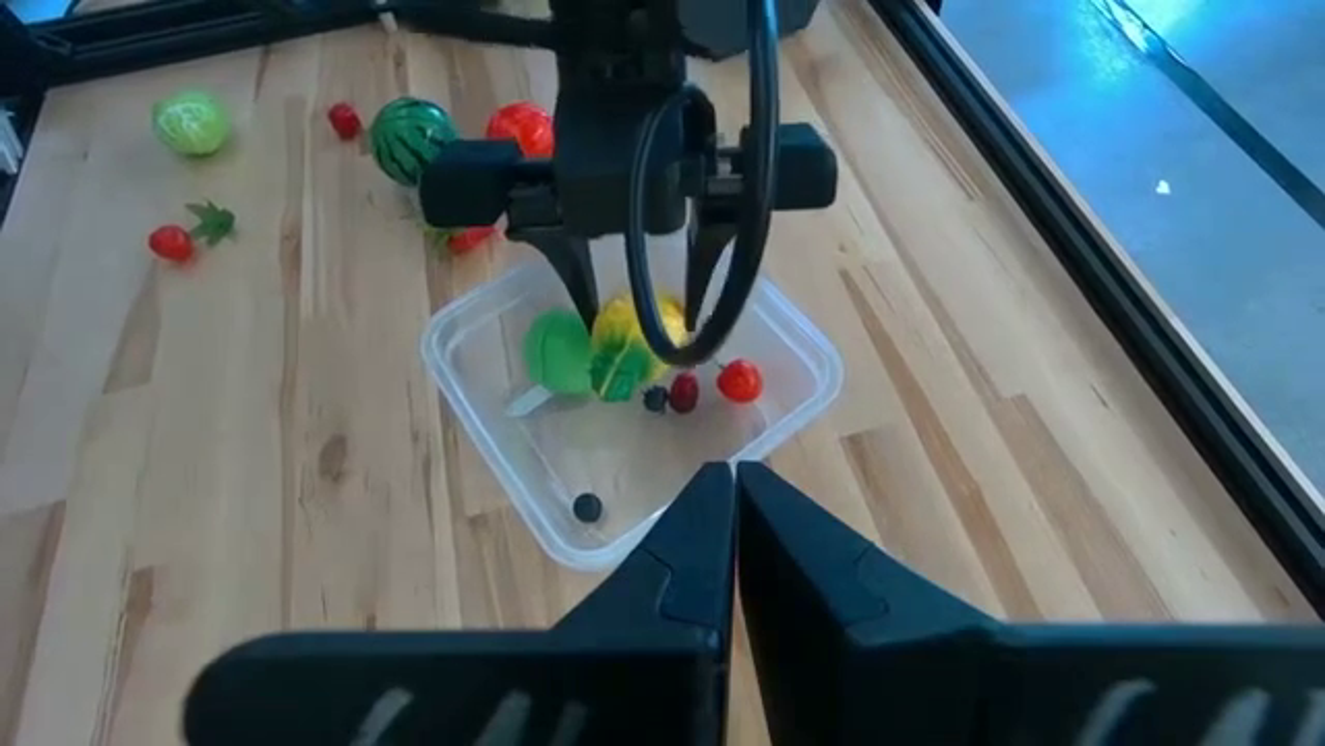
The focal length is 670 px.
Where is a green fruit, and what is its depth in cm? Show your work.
Position in the image: (410, 131)
Edges: (382, 168), (435, 104)
Apparent span = √((435 - 382)² + (168 - 104)²) = 83 px
Real span ≈ 5.9 cm
Distance from the camera = focal length × real span / apparent span = 670 × 5.9 / 83 = 47.6 cm
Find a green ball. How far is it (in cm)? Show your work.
Position in the image: (191, 123)
Edges: (191, 92), (191, 154)
Apparent span = 154 - 92 = 62 px
Real span ≈ 4.7 cm
Distance from the camera = focal length × real span / apparent span = 670 × 4.7 / 62 = 50.8 cm
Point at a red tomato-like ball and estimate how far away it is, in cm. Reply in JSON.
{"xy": [522, 123], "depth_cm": 47.3}
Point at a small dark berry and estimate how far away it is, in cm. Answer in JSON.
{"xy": [586, 508], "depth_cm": 36.5}
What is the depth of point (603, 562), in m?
0.356
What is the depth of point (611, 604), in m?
0.062
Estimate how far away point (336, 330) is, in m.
0.442
